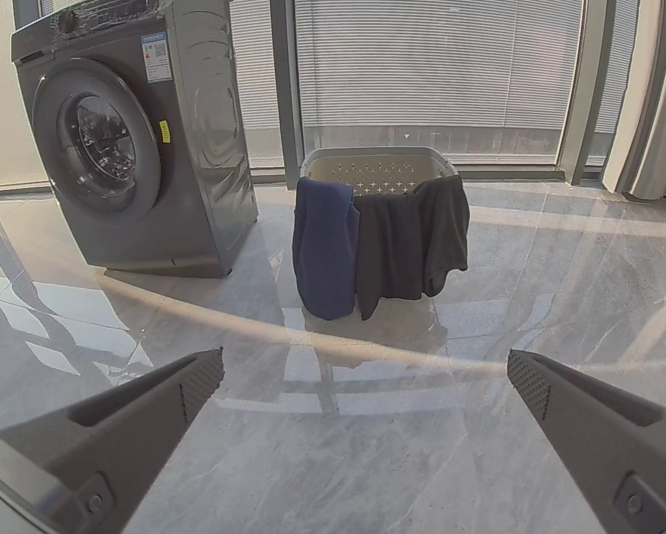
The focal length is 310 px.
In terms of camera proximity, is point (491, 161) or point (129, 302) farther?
point (491, 161)

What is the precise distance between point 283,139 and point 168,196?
2.184 feet

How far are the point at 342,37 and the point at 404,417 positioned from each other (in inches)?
54.80

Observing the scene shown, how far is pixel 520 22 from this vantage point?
3.182ft

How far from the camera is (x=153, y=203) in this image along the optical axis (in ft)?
2.49

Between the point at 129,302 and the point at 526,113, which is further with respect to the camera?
the point at 526,113

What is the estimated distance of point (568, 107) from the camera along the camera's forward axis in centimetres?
120.0

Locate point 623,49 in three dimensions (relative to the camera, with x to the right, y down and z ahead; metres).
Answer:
(1.460, -1.001, 0.882)

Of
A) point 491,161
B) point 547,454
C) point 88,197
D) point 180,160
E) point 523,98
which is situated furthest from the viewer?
point 491,161

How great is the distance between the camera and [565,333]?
0.70 meters

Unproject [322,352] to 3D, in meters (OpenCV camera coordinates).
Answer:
(-0.026, 0.205, 0.750)

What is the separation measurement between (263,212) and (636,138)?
5.918 feet

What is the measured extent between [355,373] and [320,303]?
0.20m

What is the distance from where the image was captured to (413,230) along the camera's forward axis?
26.73 inches

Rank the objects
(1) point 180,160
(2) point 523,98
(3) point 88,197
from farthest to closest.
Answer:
(2) point 523,98 > (3) point 88,197 > (1) point 180,160

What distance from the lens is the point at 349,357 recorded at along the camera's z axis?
73.5cm

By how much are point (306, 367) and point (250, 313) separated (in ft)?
0.77

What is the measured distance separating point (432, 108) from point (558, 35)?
2.518 feet

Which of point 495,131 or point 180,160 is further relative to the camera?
point 495,131

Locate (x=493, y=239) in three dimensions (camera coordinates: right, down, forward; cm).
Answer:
(58.3, -8.2, 103.3)

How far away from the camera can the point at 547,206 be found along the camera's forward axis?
3.889ft

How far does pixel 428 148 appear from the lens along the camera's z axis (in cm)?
82.0

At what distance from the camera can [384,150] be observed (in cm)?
84.2
